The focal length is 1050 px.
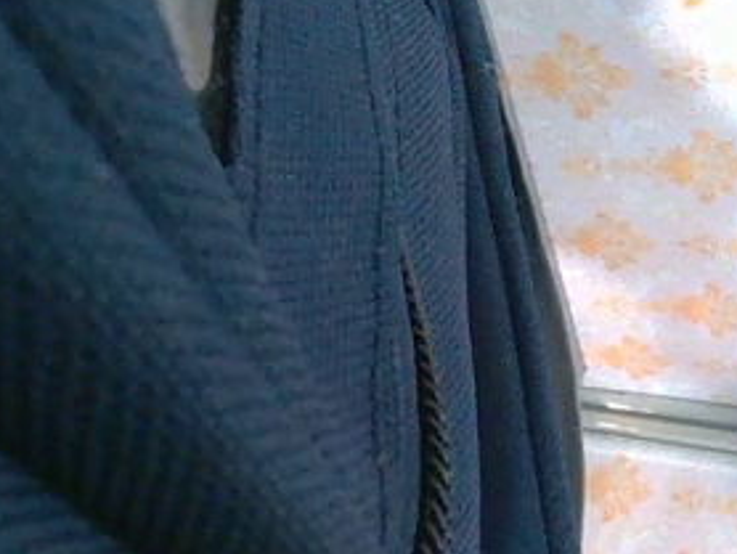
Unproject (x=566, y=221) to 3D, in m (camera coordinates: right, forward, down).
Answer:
(0.125, 0.666, -0.034)

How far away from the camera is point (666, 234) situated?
645 mm

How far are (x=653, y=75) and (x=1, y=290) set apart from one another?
0.53 m

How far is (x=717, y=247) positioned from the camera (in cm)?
64.1

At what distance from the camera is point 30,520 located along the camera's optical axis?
53mm

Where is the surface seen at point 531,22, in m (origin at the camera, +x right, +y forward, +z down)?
(0.082, 0.541, -0.127)

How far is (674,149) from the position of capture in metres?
0.58

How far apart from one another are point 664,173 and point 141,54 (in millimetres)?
576

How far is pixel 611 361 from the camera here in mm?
792

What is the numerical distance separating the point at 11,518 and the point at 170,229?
0.02 m

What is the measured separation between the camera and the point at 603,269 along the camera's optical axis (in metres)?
0.70

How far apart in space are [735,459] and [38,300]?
0.79 metres

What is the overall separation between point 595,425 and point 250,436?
0.79m

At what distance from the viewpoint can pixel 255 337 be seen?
0.06 metres

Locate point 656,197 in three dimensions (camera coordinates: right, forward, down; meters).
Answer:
(0.170, 0.622, -0.046)

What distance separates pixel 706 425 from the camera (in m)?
0.79

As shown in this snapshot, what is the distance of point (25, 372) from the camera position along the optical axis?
0.171 ft
